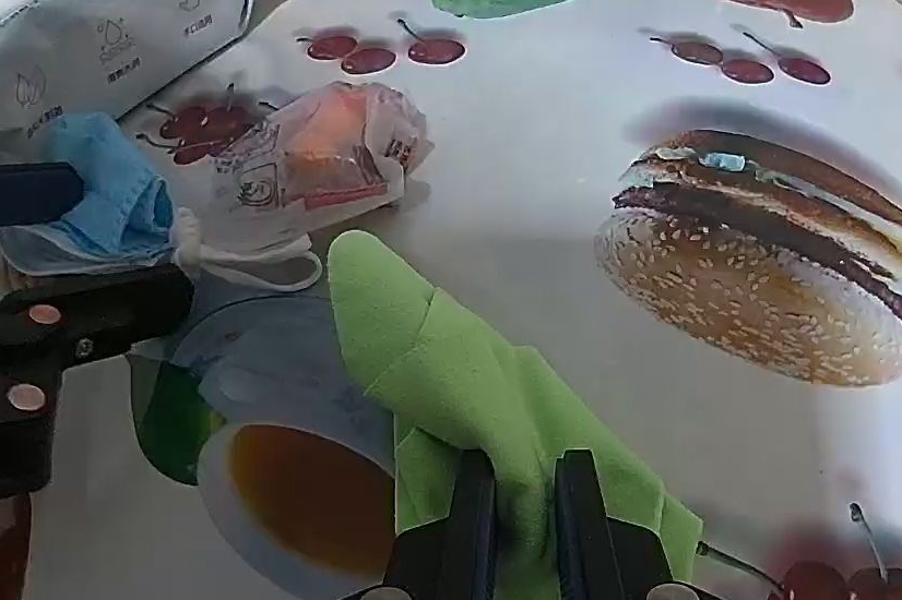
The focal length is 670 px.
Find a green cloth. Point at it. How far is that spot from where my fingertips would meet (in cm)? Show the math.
Where the fingertips would meet: at (523, 489), depth ≈ 12.9 cm
Green cloth: at (455, 380), depth ≈ 11.6 cm
Forward = object depth − fingertip depth = 11.6 − 12.9 = -1.3 cm
Right of the fingertips ≈ -1.2 cm
Down from the fingertips ≈ -2.3 cm
Total distance = √(forward² + right² + down²) = √((-1.3)² + (-1.2)² + (-2.3)²) = 2.9 cm
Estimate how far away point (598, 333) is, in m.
0.15
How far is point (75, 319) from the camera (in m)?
0.12
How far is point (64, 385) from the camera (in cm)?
14.7
